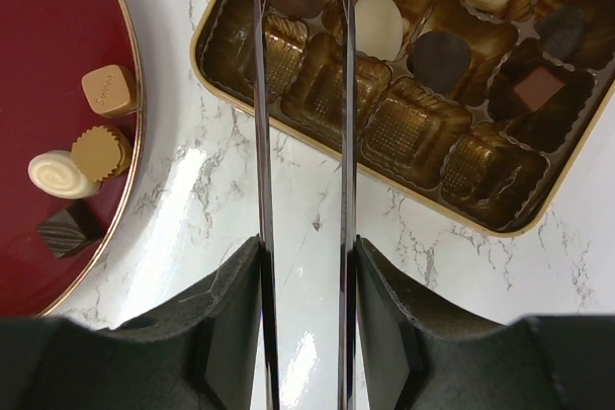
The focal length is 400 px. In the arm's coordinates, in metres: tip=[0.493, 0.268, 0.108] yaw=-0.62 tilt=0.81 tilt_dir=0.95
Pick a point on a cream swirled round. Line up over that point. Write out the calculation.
Cream swirled round: at (55, 173)
Spot straight below the gripper: (308, 218)
Error right in the picture ≈ -0.144 m
Error up in the picture ≈ 0.028 m
Picture right, in the arm's axes = (cos(yaw), sin(yaw)) = (cos(-0.62), sin(-0.62)) = (0.814, -0.581)
Picture up, in the arm's axes = (-sin(yaw), cos(yaw)) = (0.581, 0.814)
Move = error right * picture right + error up * picture up = -0.144 * (0.814, -0.581) + 0.028 * (0.581, 0.814) = (-0.101, 0.106) m
Goal = tip + move = (0.493, 0.268) + (-0.101, 0.106) = (0.392, 0.374) m
Length of the move = sqrt((-0.101)^2 + 0.106^2) = 0.146 m
Lined up to begin with (within 0.02 m)? 0.146 >= 0.02, so no
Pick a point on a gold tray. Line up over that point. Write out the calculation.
Gold tray: at (487, 171)
Spot straight below the gripper: (308, 218)
Error right in the picture ≈ 0.104 m
Error up in the picture ≈ 0.028 m
Picture right, in the arm's axes = (cos(yaw), sin(yaw)) = (cos(-0.62), sin(-0.62)) = (0.814, -0.581)
Picture up, in the arm's axes = (-sin(yaw), cos(yaw)) = (0.581, 0.814)
Move = error right * picture right + error up * picture up = 0.104 * (0.814, -0.581) + 0.028 * (0.581, 0.814) = (0.101, -0.038) m
Goal = tip + move = (0.493, 0.268) + (0.101, -0.038) = (0.594, 0.230) m
Length of the move = sqrt(0.101^2 + (-0.038)^2) = 0.108 m
Lined up to begin with (within 0.02 m)? 0.108 >= 0.02, so no
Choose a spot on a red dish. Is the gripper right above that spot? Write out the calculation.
Red dish: at (62, 24)
Spot straight below the gripper: (308, 218)
Error right in the picture ≈ -0.143 m
Error up in the picture ≈ 0.114 m
Picture right, in the arm's axes = (cos(yaw), sin(yaw)) = (cos(-0.62), sin(-0.62)) = (0.814, -0.581)
Picture up, in the arm's axes = (-sin(yaw), cos(yaw)) = (0.581, 0.814)
Move = error right * picture right + error up * picture up = -0.143 * (0.814, -0.581) + 0.114 * (0.581, 0.814) = (-0.050, 0.176) m
Goal = tip + move = (0.493, 0.268) + (-0.050, 0.176) = (0.443, 0.444) m
Length of the move = sqrt((-0.050)^2 + 0.176^2) = 0.183 m
Lined up (within 0.02 m)? 0.183 >= 0.02, so no
